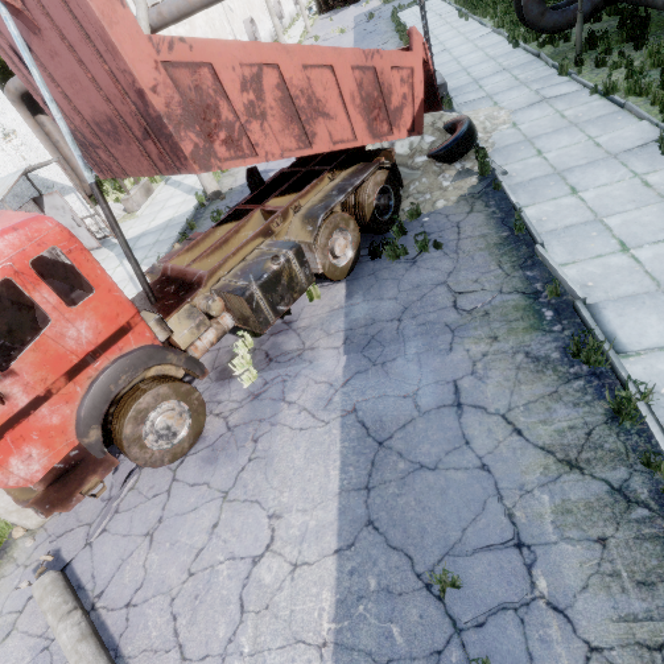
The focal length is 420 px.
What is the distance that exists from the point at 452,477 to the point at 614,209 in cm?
559

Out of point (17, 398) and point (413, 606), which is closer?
point (413, 606)

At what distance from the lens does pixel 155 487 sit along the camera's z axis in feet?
19.9

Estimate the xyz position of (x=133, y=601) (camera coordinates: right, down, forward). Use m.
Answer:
(-2.33, 3.17, 4.91)

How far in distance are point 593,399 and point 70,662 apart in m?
6.33

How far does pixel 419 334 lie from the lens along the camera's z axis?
657 cm

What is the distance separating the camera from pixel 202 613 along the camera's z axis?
15.0 feet

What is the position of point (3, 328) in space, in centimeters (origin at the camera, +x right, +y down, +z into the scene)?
(-468, -6, 591)

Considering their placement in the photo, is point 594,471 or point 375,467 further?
point 375,467

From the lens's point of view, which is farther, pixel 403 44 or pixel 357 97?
pixel 403 44

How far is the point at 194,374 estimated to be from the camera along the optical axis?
6.11 metres

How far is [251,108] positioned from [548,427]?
17.9 ft

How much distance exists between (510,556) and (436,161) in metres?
8.73

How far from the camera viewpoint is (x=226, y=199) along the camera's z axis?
14.3 metres

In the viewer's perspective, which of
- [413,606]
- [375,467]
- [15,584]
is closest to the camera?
[413,606]

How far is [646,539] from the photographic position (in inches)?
149

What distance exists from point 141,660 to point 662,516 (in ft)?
17.5

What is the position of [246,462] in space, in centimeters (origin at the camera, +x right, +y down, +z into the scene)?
(-120, 182, 586)

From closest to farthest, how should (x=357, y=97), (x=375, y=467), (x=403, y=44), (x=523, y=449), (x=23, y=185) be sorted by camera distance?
1. (x=523, y=449)
2. (x=375, y=467)
3. (x=357, y=97)
4. (x=23, y=185)
5. (x=403, y=44)

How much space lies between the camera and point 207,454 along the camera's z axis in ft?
20.3

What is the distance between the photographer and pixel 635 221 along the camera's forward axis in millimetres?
6815

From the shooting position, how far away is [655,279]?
586cm

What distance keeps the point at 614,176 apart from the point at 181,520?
9271 mm
